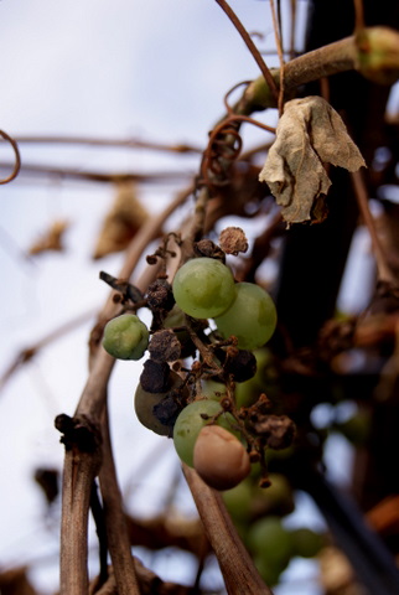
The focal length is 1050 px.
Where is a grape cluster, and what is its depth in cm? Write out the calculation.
Pixel: (214, 357)
Endpoints: (195, 248), (222, 489)
Apparent span = sqrt((222 - 195)^2 + (489 - 248)^2) = 243 px
Physical span ≈ 5.5 cm
Depth = focal length * physical span / apparent span = 1050 * 5.5 / 243 = 23.8 cm
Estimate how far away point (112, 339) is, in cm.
23.7
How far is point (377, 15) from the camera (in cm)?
35.1
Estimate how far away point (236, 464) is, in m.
0.21
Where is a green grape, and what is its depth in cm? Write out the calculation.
Pixel: (249, 316)
Endpoints: (241, 348), (257, 285)
Apparent span = sqrt((257 - 241)^2 + (348 - 285)^2) = 65 px
Physical span ≈ 1.6 cm
Depth = focal length * physical span / apparent span = 1050 * 1.6 / 65 = 25.8 cm
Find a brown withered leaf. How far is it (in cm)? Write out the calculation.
Pixel: (307, 158)
Endpoints: (290, 223), (321, 98)
Apparent span = sqrt((321 - 290)^2 + (223 - 98)^2) = 129 px
Physical span ≈ 3.0 cm
Depth = focal length * physical span / apparent span = 1050 * 3.0 / 129 = 24.4 cm
